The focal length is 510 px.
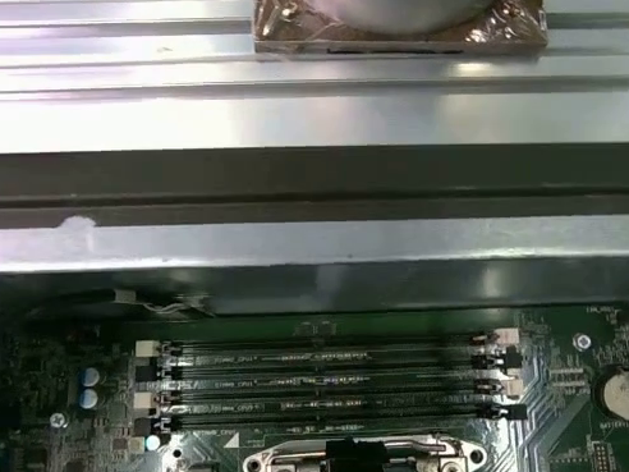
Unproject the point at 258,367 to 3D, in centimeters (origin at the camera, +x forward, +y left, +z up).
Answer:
(21.8, 2.4, -5.8)

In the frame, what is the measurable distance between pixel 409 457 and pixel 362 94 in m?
0.184

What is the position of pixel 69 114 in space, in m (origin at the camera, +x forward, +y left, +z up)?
(0.263, 0.125, 0.062)

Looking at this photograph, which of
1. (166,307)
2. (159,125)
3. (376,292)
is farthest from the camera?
(159,125)

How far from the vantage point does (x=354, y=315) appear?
0.729ft

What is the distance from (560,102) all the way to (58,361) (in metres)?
0.279

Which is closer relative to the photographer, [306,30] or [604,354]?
[604,354]

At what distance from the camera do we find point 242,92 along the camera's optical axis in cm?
27.4

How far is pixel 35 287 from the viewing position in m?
0.152

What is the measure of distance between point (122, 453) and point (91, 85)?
0.182 meters

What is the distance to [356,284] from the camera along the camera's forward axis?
0.163 meters

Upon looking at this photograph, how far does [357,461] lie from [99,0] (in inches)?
10.89

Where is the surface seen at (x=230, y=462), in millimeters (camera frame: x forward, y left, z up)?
(209, 36, -96)

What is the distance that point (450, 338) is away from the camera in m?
0.220

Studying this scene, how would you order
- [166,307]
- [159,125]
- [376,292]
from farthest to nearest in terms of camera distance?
[159,125]
[166,307]
[376,292]

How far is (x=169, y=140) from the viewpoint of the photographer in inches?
10.40

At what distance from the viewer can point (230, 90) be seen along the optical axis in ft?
0.899

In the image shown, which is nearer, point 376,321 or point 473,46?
point 376,321

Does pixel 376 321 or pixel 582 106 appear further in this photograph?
pixel 582 106

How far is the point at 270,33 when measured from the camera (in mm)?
275

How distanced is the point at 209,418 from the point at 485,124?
0.661 ft

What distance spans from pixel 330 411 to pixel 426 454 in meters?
0.044

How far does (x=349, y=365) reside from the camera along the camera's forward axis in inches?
8.59
